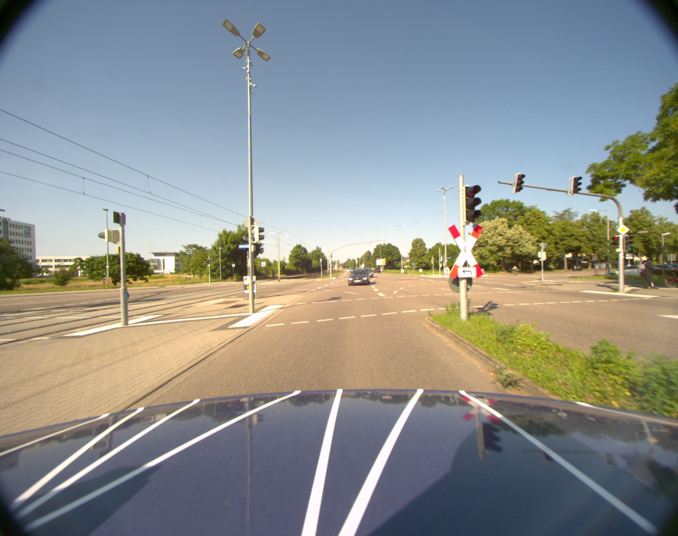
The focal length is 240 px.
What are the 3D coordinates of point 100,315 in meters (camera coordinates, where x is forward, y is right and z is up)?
(10.56, -10.63, -1.97)

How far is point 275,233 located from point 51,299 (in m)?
21.9

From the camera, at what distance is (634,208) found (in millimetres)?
56705

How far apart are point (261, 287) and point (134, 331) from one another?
60.8 feet

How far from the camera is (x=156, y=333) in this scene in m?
6.84

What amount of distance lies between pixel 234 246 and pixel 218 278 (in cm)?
571

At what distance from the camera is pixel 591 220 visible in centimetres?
5874

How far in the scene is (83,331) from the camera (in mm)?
7687

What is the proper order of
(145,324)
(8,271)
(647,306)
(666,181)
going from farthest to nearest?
1. (8,271)
2. (666,181)
3. (647,306)
4. (145,324)

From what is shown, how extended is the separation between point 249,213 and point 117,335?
801cm

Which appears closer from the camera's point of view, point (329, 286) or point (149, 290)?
point (329, 286)

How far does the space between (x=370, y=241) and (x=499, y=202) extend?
49.2 meters

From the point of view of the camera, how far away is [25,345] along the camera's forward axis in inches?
246

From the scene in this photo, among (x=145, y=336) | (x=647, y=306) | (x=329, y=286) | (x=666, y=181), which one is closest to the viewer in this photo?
(x=145, y=336)

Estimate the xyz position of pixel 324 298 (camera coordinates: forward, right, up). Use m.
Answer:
(12.95, -0.88, -1.50)

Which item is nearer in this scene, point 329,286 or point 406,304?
point 406,304

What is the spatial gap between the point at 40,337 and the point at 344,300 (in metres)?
10.3

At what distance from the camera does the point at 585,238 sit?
2125 inches

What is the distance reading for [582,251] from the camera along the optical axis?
5786 centimetres

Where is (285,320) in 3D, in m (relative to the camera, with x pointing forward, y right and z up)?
(7.77, -1.80, -1.64)

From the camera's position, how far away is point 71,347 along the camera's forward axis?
575 cm

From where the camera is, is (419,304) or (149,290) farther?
(149,290)

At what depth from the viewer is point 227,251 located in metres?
39.7
